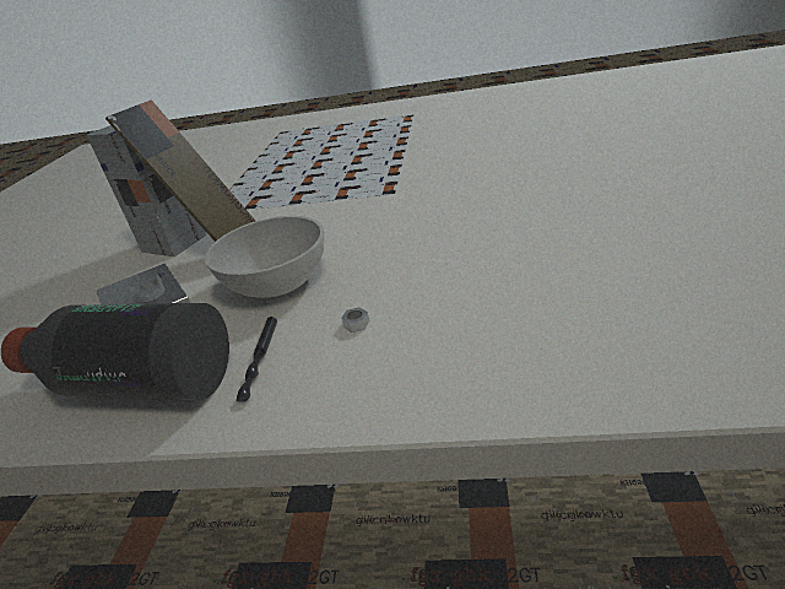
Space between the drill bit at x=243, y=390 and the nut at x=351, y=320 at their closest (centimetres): 5
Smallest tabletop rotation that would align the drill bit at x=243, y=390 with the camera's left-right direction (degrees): 88
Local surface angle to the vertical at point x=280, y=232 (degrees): 20
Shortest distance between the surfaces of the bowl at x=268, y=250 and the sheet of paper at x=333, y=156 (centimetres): 12
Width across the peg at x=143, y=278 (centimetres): 2
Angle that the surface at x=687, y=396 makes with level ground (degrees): 0
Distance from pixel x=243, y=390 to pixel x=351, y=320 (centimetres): 8
